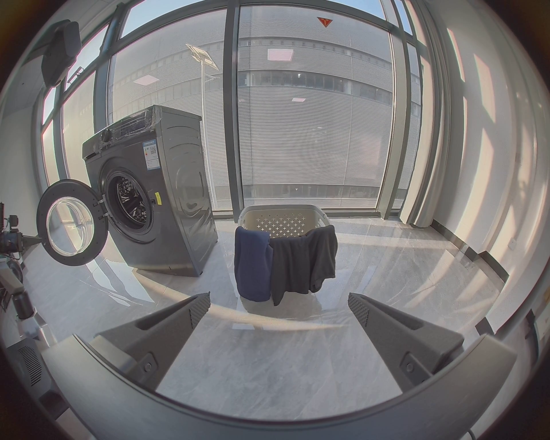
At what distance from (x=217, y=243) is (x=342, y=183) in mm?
1225

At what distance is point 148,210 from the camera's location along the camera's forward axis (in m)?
0.539

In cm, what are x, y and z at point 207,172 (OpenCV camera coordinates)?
(-59.7, -42.2, 122.0)

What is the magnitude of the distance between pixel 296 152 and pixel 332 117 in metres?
0.440

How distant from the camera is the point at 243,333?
507 millimetres

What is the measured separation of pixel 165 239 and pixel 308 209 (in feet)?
2.367

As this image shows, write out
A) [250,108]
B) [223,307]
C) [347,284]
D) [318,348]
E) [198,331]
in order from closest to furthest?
[318,348], [198,331], [223,307], [347,284], [250,108]

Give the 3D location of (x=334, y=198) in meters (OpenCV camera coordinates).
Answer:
(0.584, -0.219, 1.408)

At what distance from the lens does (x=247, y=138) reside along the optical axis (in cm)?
112.0

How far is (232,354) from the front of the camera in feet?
1.407

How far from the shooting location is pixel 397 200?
1345 millimetres

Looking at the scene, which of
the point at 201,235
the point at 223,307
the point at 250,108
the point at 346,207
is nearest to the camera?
the point at 223,307

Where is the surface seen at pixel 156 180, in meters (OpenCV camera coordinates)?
(-0.461, -0.155, 0.474)

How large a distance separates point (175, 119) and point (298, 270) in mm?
813

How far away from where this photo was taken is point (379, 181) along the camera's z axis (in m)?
1.332

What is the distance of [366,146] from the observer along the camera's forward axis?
1.168m

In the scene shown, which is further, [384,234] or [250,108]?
[384,234]

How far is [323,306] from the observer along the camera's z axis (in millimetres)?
616

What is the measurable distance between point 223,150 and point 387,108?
1556 mm

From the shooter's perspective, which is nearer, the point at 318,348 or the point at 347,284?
the point at 318,348

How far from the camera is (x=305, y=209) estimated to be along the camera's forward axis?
76.5 centimetres

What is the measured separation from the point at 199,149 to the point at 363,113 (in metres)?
1.353

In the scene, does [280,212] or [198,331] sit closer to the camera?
[198,331]
